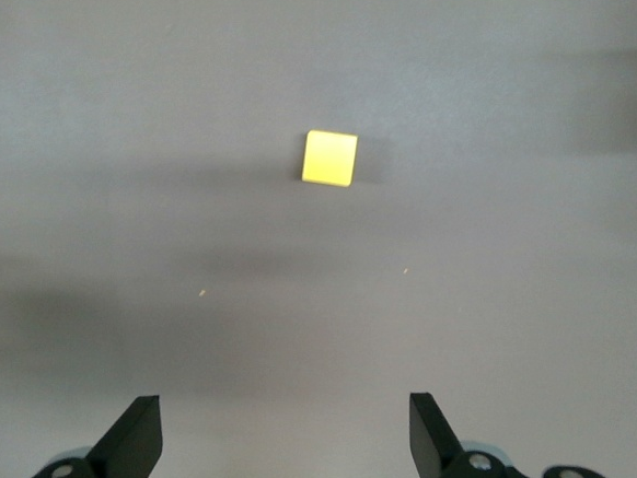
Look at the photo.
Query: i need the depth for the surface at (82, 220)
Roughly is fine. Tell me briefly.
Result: I'd estimate 50 centimeters.
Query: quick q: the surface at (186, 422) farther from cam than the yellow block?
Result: Yes.
